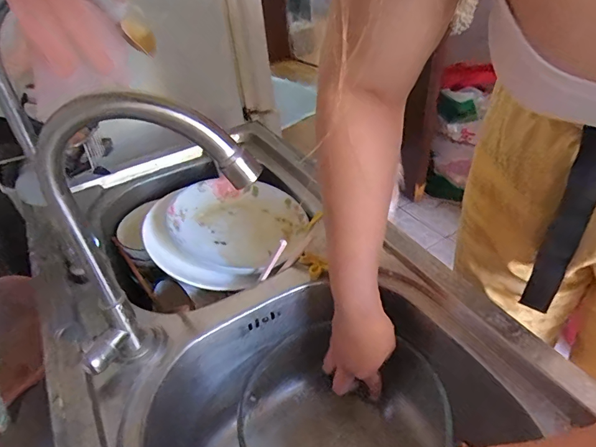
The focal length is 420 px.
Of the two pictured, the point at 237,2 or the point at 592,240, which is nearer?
the point at 592,240

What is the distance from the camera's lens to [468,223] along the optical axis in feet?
1.81

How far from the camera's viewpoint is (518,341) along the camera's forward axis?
39.3cm

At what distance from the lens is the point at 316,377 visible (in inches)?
21.70

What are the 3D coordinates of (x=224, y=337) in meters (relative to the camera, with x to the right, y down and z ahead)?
(-0.081, 0.126, 0.461)

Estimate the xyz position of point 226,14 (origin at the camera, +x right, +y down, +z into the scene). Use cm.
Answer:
(-14.3, -41.4, 82.9)

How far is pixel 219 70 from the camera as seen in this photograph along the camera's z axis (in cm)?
86.3

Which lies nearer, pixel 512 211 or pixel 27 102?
pixel 512 211

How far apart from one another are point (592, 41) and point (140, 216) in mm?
616

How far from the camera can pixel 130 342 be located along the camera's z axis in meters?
0.41

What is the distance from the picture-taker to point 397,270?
47.7 cm

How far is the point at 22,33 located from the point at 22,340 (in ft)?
1.42

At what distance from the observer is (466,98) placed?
1448 mm

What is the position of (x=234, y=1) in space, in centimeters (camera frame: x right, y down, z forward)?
(-12.2, -43.0, 80.9)

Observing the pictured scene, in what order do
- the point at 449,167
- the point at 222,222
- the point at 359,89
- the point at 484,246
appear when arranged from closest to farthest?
the point at 359,89
the point at 484,246
the point at 222,222
the point at 449,167

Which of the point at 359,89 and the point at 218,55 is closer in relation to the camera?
the point at 359,89

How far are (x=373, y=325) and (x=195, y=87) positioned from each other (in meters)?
0.60

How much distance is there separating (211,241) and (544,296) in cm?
41.5

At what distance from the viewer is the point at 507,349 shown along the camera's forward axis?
39.4 centimetres

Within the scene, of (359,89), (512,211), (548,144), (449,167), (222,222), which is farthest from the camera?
(449,167)

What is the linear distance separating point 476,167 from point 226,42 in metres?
0.56

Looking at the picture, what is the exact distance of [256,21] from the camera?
0.85 metres

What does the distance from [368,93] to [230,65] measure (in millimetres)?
586
